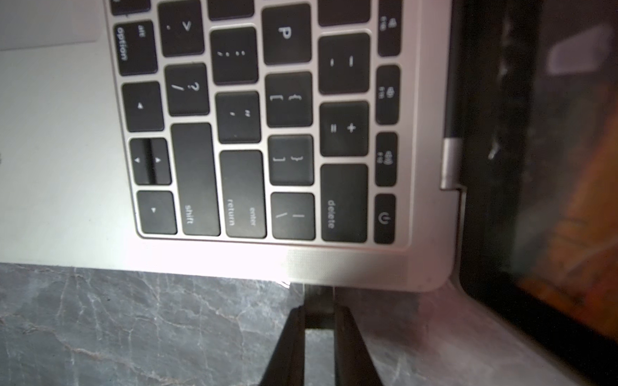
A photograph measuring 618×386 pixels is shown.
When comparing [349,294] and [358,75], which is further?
[349,294]

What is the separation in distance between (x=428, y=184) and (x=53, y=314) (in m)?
0.19

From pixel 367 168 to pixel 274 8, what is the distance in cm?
5.7

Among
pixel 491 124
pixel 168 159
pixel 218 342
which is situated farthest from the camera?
pixel 218 342

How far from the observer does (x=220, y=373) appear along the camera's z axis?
11.8cm

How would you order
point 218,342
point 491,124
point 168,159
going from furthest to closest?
point 218,342 → point 168,159 → point 491,124

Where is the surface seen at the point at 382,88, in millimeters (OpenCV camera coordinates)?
(23, -31, 73)

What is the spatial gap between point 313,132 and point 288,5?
3.8cm

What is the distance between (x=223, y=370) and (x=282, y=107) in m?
0.12

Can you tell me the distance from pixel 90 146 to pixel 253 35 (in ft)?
0.25

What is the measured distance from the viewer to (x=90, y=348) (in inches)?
5.14

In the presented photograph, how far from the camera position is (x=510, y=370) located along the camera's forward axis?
92 millimetres

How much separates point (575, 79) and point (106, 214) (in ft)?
0.50

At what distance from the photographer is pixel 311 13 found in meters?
0.07

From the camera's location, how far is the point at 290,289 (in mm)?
103

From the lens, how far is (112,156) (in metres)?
0.10

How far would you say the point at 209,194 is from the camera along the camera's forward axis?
0.09 m

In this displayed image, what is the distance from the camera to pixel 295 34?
7.5 cm

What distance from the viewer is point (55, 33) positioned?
0.297 feet

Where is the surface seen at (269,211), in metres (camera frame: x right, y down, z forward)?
(-0.014, 0.006, 0.089)

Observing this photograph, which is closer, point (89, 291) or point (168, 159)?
point (168, 159)

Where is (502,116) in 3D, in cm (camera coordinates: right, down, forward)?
(5.0, -1.9, 5.9)

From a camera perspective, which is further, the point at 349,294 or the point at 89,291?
the point at 89,291
